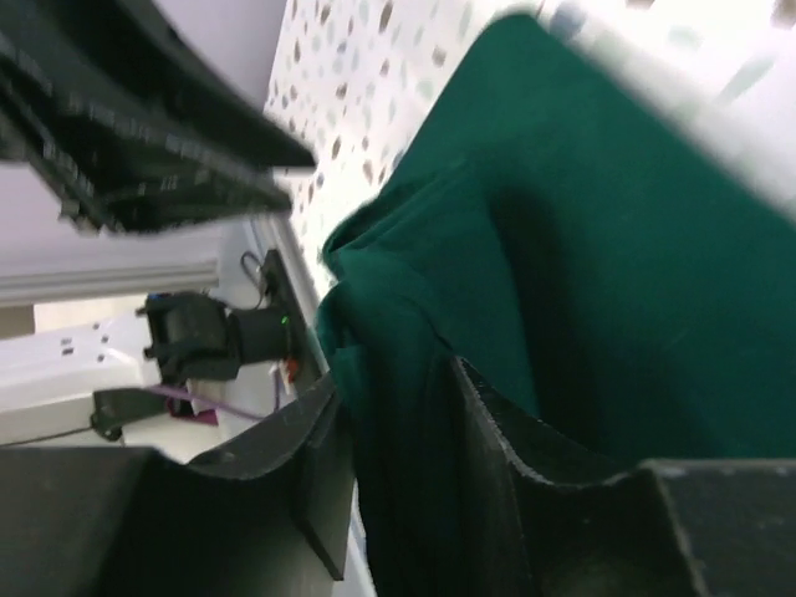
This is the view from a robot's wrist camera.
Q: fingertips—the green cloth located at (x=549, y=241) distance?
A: around 74 mm
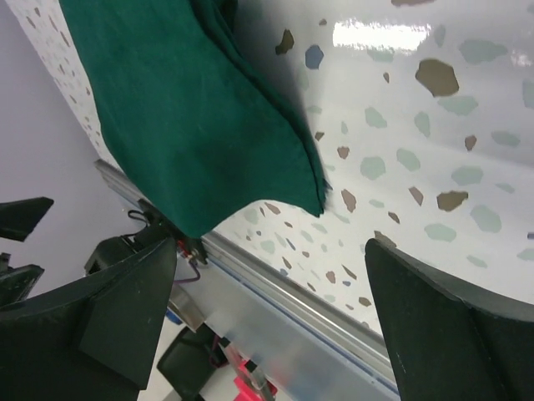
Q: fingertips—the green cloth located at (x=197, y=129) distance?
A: around 113 mm
